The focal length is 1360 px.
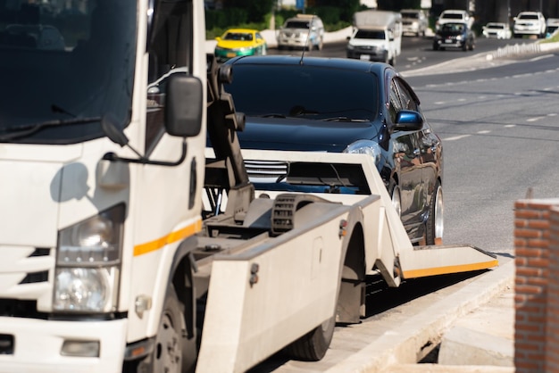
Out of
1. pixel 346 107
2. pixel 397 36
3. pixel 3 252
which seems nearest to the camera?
pixel 3 252

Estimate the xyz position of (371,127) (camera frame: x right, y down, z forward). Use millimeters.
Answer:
(778, -500, 11469)

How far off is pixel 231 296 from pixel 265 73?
595 centimetres

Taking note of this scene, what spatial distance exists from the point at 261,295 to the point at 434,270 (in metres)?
4.14

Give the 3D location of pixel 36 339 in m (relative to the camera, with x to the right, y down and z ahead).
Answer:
(-0.99, 0.62, 5.54)

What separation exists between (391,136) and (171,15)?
5408 millimetres

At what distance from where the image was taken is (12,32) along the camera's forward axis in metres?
6.24

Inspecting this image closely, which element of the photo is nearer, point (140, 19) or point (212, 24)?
point (140, 19)

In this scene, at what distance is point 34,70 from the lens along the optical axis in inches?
238

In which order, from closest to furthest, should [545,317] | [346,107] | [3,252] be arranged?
[3,252] → [545,317] → [346,107]

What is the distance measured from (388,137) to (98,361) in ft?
21.1

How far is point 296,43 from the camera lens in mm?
76875

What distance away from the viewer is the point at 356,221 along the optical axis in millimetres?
8398

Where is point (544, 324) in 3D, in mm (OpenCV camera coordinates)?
(1270, 662, 6535)

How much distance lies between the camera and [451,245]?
11.1 m

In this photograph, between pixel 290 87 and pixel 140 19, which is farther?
pixel 290 87

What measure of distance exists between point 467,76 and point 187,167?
169 feet

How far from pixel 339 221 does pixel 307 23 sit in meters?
69.2

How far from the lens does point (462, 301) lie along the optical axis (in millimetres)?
9984

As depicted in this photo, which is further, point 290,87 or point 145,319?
point 290,87

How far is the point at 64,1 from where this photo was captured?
20.4 ft

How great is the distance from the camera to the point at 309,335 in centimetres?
811

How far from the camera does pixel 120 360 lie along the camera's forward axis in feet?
18.3
